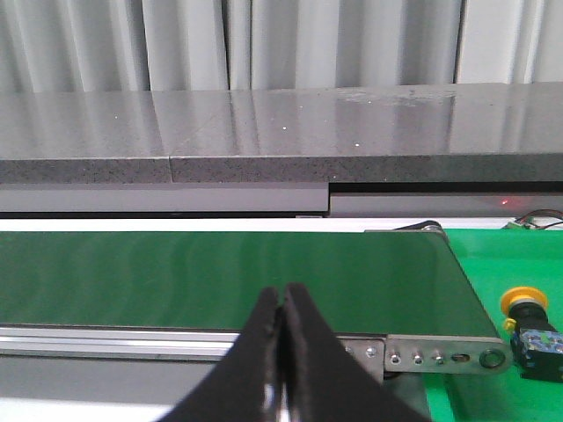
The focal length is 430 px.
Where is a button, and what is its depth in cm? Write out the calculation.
Pixel: (530, 327)
Edges: (522, 287), (547, 381)
Span in pixels = √((547 − 522)² + (381 − 287)²) = 97 px
Actual span ≈ 8.3 cm
Depth = focal length × actual span ÷ span in pixels = 430 × 8.3 ÷ 97 = 36.8 cm
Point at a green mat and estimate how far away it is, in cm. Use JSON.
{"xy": [520, 256], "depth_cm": 49.3}
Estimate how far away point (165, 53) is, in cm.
116.9
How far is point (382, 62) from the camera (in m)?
1.137
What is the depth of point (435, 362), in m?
0.286
